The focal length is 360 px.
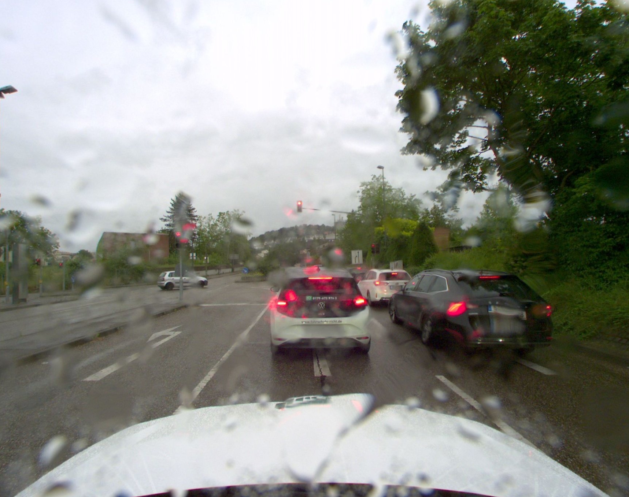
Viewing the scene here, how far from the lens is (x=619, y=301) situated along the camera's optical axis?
283 inches

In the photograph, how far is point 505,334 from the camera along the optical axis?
17.8 ft

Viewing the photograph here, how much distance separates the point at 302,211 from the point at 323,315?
79.1ft

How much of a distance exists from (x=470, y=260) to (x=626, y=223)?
11929 mm

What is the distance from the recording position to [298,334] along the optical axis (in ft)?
18.9

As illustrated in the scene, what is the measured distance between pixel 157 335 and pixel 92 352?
1.72 metres

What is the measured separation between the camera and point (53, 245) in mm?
69442

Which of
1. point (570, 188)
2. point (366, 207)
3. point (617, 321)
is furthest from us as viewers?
point (366, 207)

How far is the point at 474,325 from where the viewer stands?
555 cm

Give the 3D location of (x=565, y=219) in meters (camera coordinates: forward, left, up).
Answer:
(10.03, -6.77, 0.74)

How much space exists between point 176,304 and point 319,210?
60.1ft

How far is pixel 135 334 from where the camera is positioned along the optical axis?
819 cm

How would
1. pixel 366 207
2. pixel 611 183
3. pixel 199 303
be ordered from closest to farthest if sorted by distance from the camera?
1. pixel 611 183
2. pixel 199 303
3. pixel 366 207

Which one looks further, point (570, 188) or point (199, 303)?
point (199, 303)

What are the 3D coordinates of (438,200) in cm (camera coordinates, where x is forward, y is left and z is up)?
(1635, -549, 209)

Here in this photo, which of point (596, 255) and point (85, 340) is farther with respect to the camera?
point (596, 255)

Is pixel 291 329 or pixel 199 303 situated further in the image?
pixel 199 303

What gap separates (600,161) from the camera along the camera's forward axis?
35.5ft

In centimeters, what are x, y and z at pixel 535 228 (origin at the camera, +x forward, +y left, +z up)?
(1150, -684, 59)

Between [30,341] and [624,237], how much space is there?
1295 cm

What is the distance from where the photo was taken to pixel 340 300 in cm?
587

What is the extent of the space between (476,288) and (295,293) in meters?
2.85

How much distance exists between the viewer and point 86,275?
3685 centimetres
